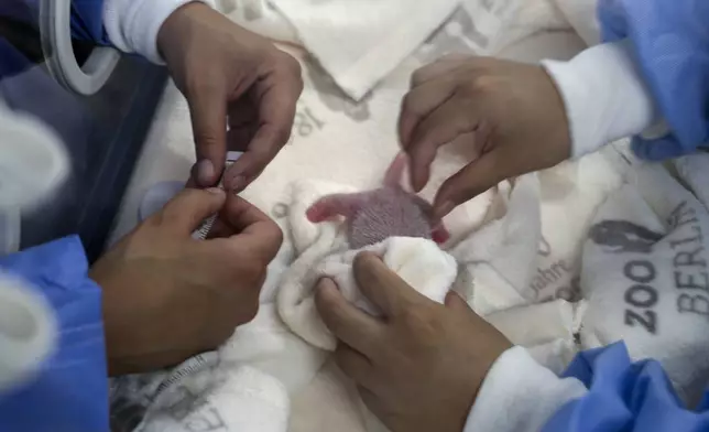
Operator: What distance separates the measuring tape from the camera?
[A] 24.9 cm [B] 13.6 cm [C] 45.5 cm [D] 83.3 cm
Robot: D
Operator: How far into the scene is the white sleeve cuff @ column 602, row 96, counting from the camera?
[A] 45.4 cm [B] 90.2 cm
Robot: B
Operator: Estimate how far the measuring tape @ column 214, row 217 lies from the white sleeve cuff @ column 602, row 96 in the physical scene.
[A] 30.0 cm [B] 63.8 cm [C] 135.3 cm
Robot: A
Operator: Camera distance of the surface at column 42, row 101?
[A] 42.2 cm [B] 87.1 cm [C] 20.5 cm
Robot: B
